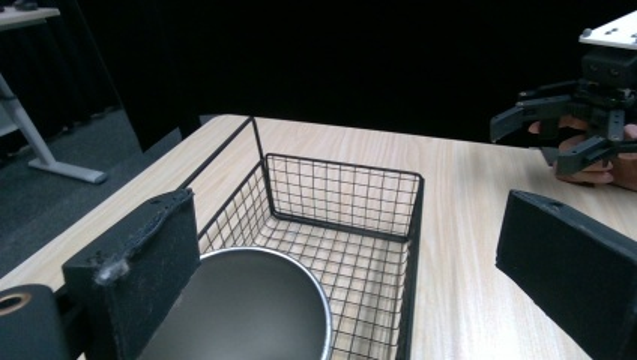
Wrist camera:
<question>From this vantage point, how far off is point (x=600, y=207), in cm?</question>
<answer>It's about 34.4 cm away.</answer>
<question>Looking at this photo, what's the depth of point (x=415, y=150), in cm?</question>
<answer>About 44.9 cm.</answer>
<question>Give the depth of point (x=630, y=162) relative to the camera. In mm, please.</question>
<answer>352 mm or so.</answer>
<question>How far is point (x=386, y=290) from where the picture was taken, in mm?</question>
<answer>274 mm or so.</answer>
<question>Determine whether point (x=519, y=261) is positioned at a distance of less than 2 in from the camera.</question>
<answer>no</answer>
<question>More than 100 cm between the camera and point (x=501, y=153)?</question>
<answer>no</answer>
